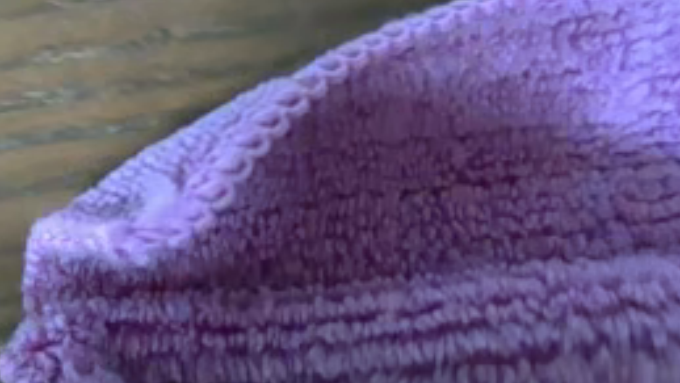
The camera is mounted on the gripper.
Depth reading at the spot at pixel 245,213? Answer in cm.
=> 9.7 centimeters
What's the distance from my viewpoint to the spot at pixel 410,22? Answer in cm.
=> 10.1 centimeters
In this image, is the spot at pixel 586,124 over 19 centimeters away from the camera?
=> no
